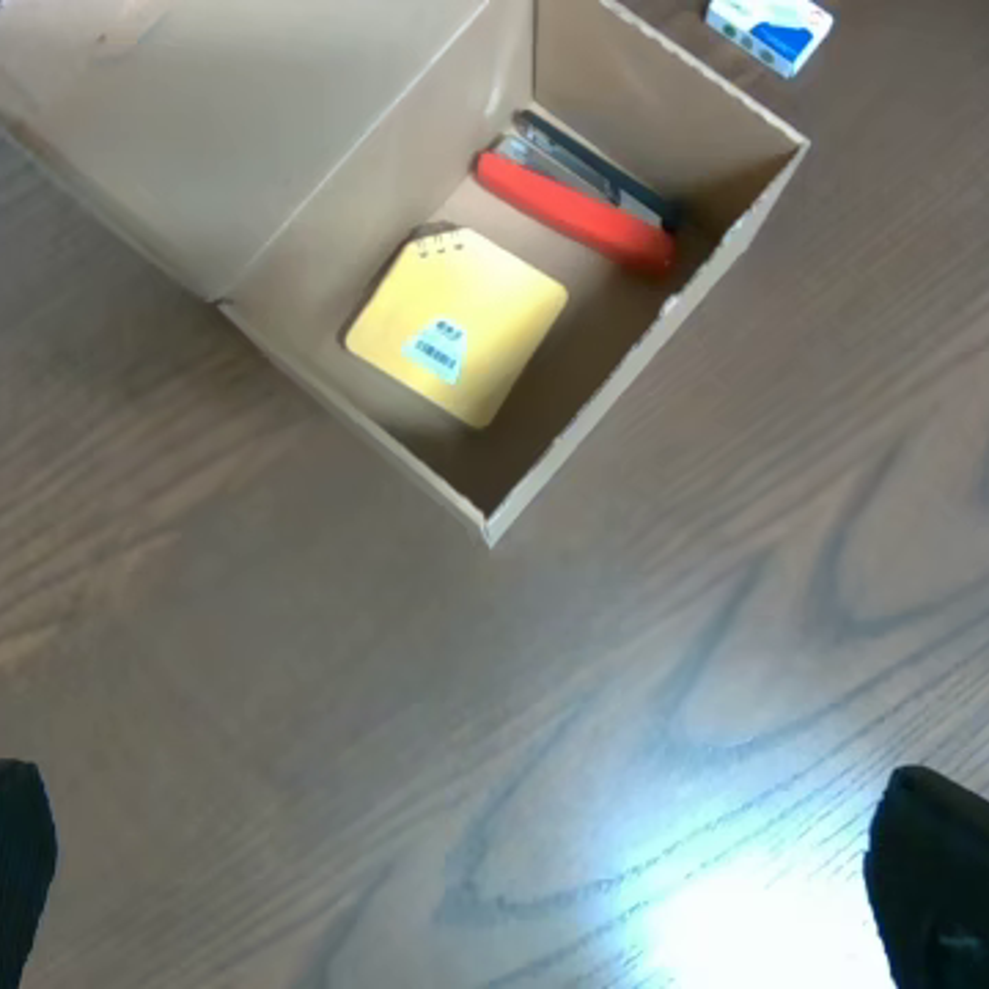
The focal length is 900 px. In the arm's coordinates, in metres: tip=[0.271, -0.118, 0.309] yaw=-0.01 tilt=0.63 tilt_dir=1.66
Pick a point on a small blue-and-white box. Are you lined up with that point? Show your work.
Small blue-and-white box: at (784, 50)
Spot straight below the gripper: (494, 689)
Error right in the image ≈ 0.139 m
Error up in the image ≈ 0.305 m
Image right, in the arm's axes = (cos(yaw), sin(yaw)) = (cos(-0.01), sin(-0.01)) = (1.000, -0.010)
Image up, in the arm's axes = (-sin(yaw), cos(yaw)) = (0.010, 1.000)
Move = error right × image right + error up × image up = 0.139 × (1.000, -0.010) + 0.305 × (0.010, 1.000) = (0.142, 0.304) m
Goal = tip + move = (0.271, -0.118) + (0.142, 0.304) = (0.413, 0.186) m
Distance to move = √(0.142² + 0.304²) = 0.336 m
Lined up (within 0.02 m)? 0.336 ≥ 0.02, so no
